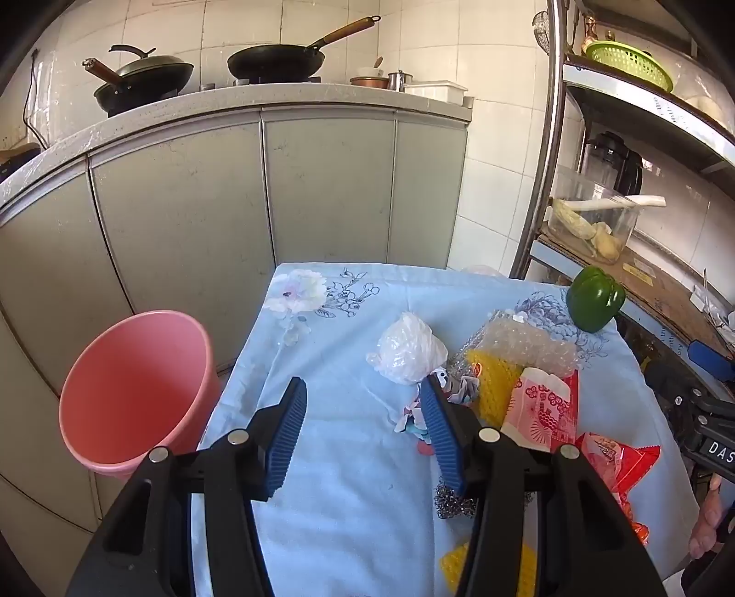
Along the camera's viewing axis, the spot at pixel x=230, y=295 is 0.671 m out.
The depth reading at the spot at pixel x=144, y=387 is 0.311 m.
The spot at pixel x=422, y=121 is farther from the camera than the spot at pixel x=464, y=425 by 0.652 m.
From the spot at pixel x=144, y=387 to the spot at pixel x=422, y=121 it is 0.968 m.
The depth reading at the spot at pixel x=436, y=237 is 1.087 m.
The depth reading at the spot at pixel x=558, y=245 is 0.462 m.
